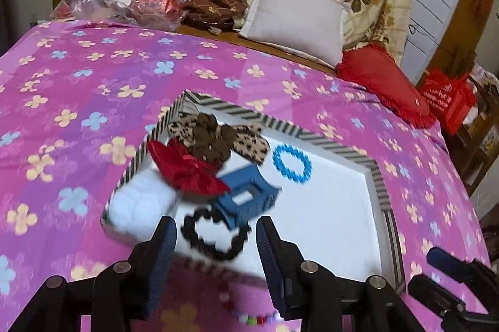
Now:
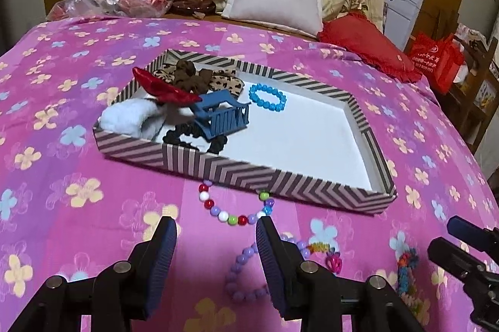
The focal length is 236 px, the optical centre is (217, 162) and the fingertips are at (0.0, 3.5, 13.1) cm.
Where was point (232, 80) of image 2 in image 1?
[258, 143]
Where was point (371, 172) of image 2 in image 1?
[385, 260]
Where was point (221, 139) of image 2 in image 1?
[245, 231]
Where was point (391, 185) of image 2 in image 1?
[402, 280]
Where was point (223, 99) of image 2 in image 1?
[249, 177]
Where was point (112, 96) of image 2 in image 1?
[119, 152]
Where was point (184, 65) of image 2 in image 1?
[205, 122]
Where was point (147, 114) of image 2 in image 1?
[166, 209]
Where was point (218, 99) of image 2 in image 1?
[244, 178]
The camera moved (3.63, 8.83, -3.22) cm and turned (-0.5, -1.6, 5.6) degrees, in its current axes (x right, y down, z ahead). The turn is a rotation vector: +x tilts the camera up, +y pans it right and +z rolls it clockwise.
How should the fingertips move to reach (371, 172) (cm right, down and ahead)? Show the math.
Same point in image 1: (385, 260)
Lens distortion: too large to triangulate
Depth by eye ≈ 25.8 cm
Right of the camera ≈ 20.0 cm
Down from the camera ≈ 1.4 cm
Offset = (right, down, depth) − fingertips = (20.0, 1.4, 25.8) − (0.0, 3.5, 13.1) = (20.0, -2.1, 12.7) cm
Would closing now pinch that exact spot? no
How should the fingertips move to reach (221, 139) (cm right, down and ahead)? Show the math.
Same point in image 1: (245, 231)
Lens distortion: small
Corrected for the turn = (245, 231) rotated by (0.5, 1.6, -5.6) degrees = (258, 226)
Disparity in y = 226 − 139 = 87 px
Pixels from centre = 226 − 162 = 64 px
Depth = (focal length × move down − pixels from centre × move ahead) ÷ disparity = (236 × 8.83 − 64 × (-3.22)) ÷ 87 = (2083.88 − (-206.08)) ÷ 87 = 2289.96 ÷ 87 = 26.3 cm
Right of the camera = (x − centre x) × depth ÷ focal length = (221 − 217) × 26.3 ÷ 236 = 0.4 cm
Down from the camera = (y − centre y) × depth ÷ focal length = (139 − 162) × 26.3 ÷ 236 = -2.6 cm
Offset = (right, down, depth) − fingertips = (0.4, -2.6, 26.3) − (0.0, 3.5, 13.1) = (0.4, -6.1, 13.2) cm
Would closing now pinch that exact spot? no
